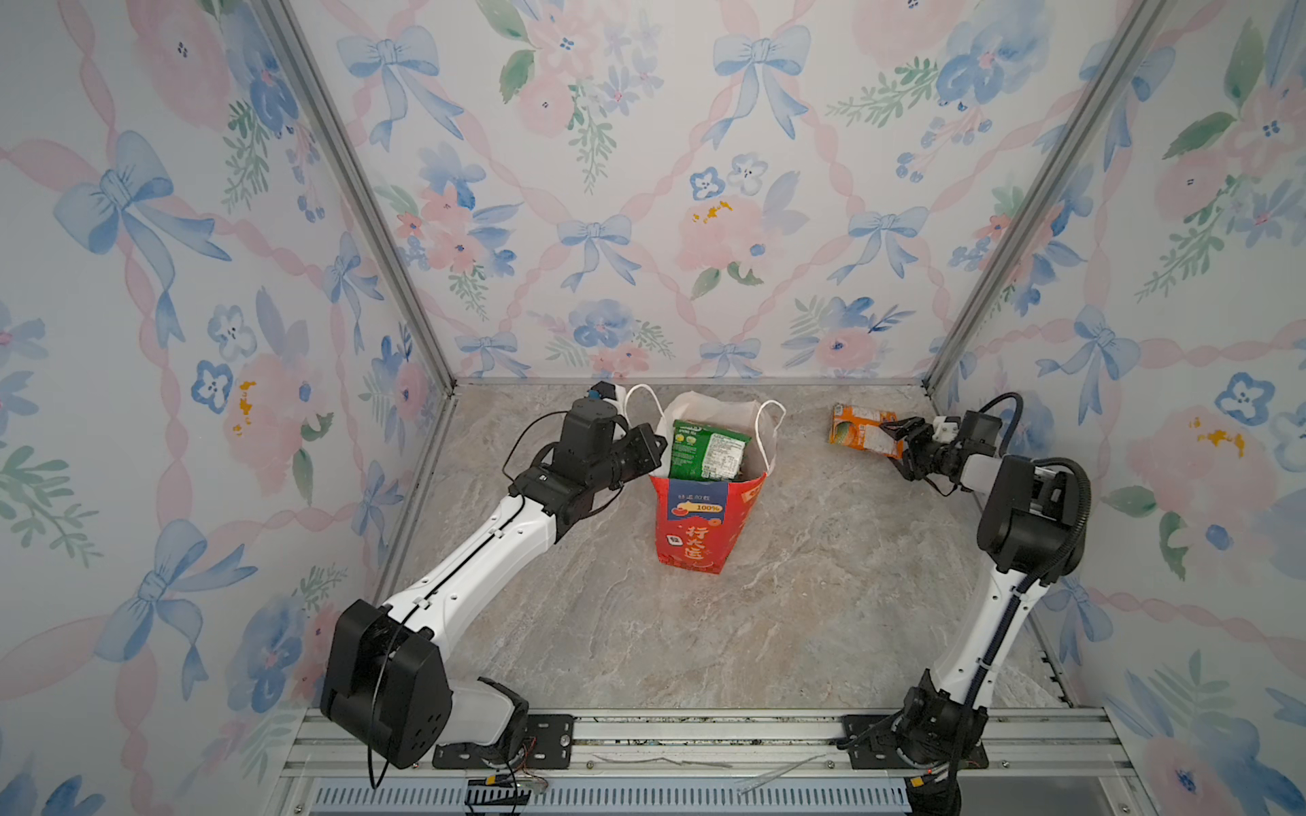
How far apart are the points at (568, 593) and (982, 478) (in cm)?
69.4
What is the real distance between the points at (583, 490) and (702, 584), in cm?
41.0
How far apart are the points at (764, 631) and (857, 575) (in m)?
0.21
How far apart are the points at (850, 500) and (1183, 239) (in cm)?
61.2
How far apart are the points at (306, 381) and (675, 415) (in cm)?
57.5
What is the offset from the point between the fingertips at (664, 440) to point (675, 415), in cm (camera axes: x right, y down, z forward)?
2.0, -4.2, 5.2
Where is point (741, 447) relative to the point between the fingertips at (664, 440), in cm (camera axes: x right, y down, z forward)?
12.1, 1.2, -1.0
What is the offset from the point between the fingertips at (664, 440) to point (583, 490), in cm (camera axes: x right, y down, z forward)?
-9.6, 5.7, -20.8
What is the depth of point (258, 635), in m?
0.67
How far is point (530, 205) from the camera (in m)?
0.94
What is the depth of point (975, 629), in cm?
63.6
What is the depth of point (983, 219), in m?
0.96
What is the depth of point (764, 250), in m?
1.01
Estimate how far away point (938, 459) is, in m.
0.94
